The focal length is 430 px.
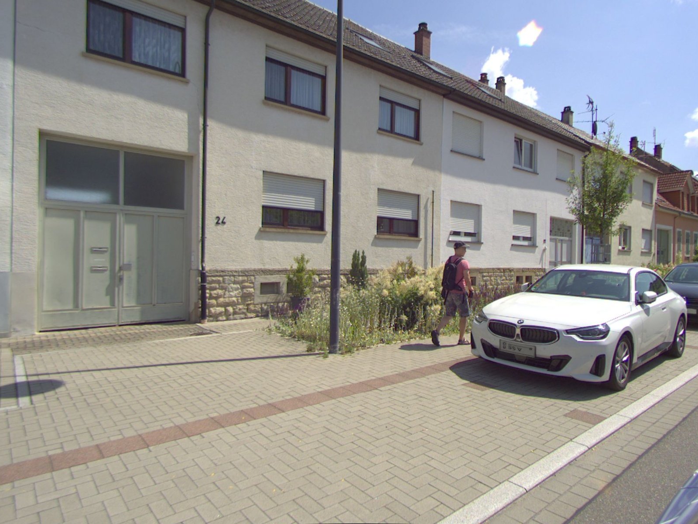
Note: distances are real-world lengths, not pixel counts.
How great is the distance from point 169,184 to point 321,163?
3784mm

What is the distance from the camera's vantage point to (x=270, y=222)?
10538 millimetres

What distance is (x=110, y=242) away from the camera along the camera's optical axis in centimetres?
860

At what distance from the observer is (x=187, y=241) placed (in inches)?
373

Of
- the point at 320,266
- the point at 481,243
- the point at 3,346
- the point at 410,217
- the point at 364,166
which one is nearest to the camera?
the point at 3,346

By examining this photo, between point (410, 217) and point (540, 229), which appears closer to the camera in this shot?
point (410, 217)

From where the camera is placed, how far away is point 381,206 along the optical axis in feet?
41.4

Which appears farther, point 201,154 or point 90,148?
point 201,154

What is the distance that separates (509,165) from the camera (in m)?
16.4

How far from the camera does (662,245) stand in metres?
27.9

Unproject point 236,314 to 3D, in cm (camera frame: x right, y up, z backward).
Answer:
(-253, -112, -982)

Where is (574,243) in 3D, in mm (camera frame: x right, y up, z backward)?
(10638, 849, -20138)

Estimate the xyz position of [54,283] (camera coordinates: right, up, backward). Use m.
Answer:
(-5.36, -0.37, -8.05)

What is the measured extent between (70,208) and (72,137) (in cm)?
127

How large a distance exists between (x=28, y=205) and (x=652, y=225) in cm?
3060

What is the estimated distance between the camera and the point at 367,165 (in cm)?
1214

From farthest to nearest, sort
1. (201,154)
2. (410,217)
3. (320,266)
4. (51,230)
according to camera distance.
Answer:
(410,217), (320,266), (201,154), (51,230)

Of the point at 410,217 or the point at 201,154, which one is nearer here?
the point at 201,154

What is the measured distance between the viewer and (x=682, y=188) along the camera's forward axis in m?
29.7

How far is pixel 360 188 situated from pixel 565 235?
12279mm

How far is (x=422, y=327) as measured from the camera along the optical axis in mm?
8392

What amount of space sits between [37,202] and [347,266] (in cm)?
685

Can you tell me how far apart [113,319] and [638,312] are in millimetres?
8890
